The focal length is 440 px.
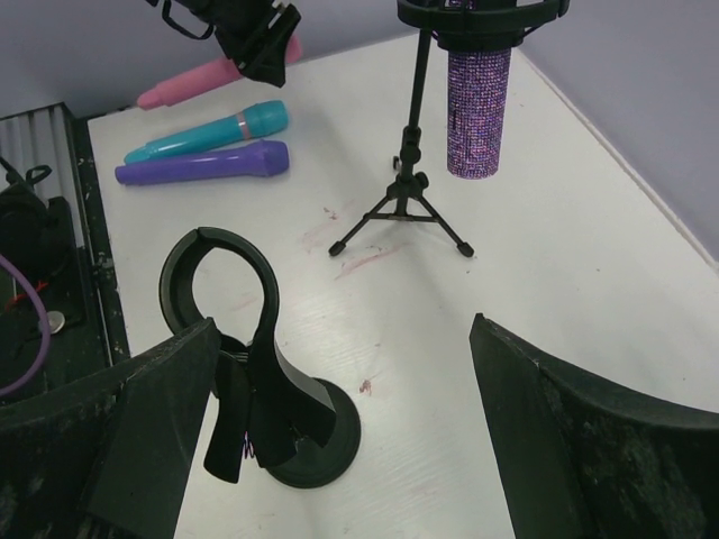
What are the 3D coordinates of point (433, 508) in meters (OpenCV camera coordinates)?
(0.070, 0.233, 0.432)

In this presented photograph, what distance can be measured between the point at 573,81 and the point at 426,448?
607 millimetres

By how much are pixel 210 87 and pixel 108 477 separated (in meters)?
0.572

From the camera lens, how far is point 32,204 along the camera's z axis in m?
0.461

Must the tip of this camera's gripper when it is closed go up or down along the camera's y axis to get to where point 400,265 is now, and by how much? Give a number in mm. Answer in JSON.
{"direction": "up", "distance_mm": 28}

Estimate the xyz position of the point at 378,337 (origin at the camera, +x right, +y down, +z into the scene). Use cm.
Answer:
(1.8, 7.6, 51.5)

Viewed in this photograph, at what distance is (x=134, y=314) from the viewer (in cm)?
52.3

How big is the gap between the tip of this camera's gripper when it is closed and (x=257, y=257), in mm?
48

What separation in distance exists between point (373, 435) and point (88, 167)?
551mm

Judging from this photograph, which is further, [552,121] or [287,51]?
[552,121]

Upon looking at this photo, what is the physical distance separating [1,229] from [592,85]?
79.2 cm

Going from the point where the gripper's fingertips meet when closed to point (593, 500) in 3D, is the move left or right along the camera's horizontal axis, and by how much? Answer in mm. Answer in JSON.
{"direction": "right", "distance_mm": 45}

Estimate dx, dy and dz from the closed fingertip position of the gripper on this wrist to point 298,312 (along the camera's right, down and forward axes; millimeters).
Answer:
(-71, 29, 378)

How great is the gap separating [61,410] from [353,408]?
41.4cm

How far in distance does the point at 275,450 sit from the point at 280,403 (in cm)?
2.0

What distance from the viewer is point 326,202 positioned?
0.603m

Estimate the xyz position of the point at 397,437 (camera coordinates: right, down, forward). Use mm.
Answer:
(36, 174, 463)

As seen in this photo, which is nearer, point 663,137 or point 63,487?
point 63,487

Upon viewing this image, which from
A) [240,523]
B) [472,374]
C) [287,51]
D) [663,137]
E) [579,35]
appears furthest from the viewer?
[579,35]

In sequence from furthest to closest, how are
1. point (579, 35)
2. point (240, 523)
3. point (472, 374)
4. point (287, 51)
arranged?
1. point (579, 35)
2. point (287, 51)
3. point (472, 374)
4. point (240, 523)

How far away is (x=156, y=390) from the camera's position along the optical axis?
10.4 cm

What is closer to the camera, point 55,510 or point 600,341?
point 55,510

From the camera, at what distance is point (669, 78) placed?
0.556 metres

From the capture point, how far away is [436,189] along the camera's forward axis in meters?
0.617

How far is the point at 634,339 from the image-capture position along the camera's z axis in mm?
517

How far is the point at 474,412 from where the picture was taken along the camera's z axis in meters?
0.476

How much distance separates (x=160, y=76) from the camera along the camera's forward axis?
0.713 metres
